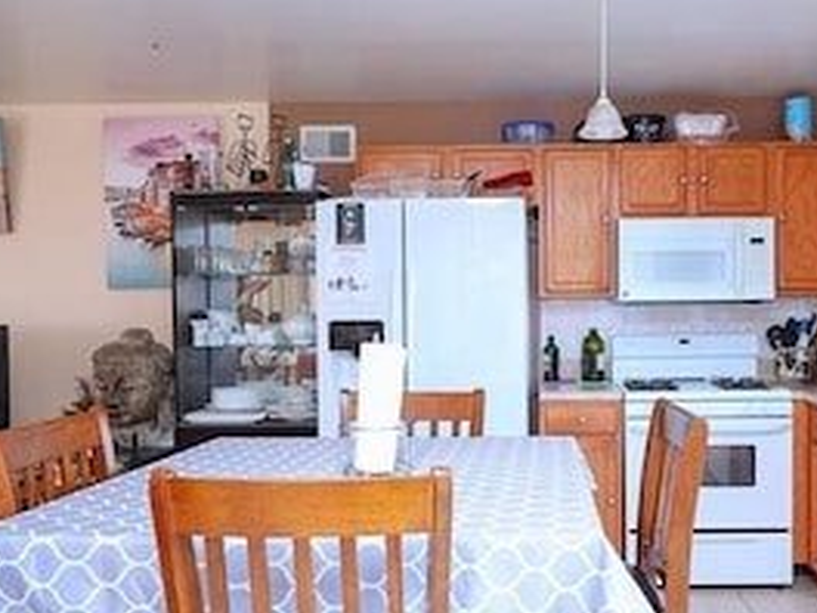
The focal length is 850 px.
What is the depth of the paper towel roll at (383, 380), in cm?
166.8
